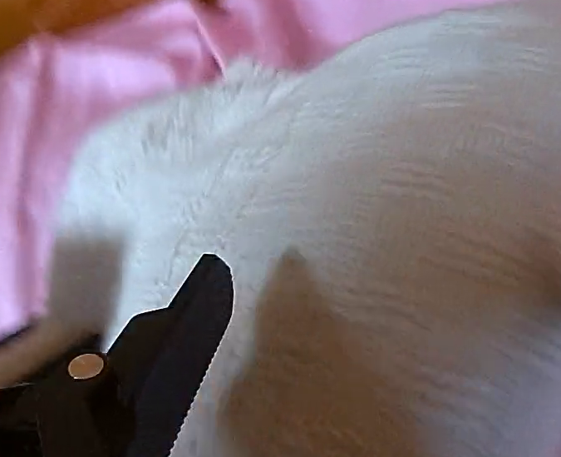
Where in the image do you see the knit, and how far from the camera (in inches)?
[386, 240], 5.1 in

How far off is the point at [304, 8] from whoever took this picture?
~13.3 in

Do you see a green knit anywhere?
nope

